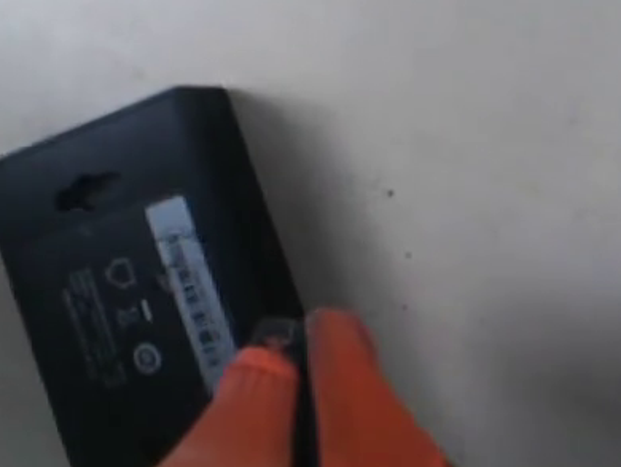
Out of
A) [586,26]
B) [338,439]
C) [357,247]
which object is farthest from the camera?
[357,247]

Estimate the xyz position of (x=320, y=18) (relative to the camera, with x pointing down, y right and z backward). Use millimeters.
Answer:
(-46, 2, -164)

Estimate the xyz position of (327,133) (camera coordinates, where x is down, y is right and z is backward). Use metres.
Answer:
(-0.021, 0.004, -0.167)

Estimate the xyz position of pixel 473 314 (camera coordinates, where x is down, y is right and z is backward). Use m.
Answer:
(0.016, 0.033, -0.162)

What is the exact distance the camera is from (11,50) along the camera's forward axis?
0.620 ft

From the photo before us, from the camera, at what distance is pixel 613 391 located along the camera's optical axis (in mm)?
155

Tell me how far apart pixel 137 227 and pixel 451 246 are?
64mm

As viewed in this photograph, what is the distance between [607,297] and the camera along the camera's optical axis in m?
0.15

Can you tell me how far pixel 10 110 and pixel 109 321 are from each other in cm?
6.5

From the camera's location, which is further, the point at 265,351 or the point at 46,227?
the point at 46,227

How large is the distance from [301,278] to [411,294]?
0.02m

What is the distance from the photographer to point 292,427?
0.287 ft

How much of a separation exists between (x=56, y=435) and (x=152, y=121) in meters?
0.09

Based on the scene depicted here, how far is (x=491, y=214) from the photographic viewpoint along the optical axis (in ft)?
0.52

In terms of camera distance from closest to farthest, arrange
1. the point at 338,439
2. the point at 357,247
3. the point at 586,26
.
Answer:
the point at 338,439 < the point at 586,26 < the point at 357,247

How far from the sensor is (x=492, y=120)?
155mm

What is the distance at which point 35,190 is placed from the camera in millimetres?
164

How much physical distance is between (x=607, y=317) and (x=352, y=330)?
0.220 ft

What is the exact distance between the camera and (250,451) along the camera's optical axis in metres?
0.08

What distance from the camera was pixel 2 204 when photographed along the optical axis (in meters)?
0.17

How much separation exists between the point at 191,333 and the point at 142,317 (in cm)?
1.1

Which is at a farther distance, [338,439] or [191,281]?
[191,281]
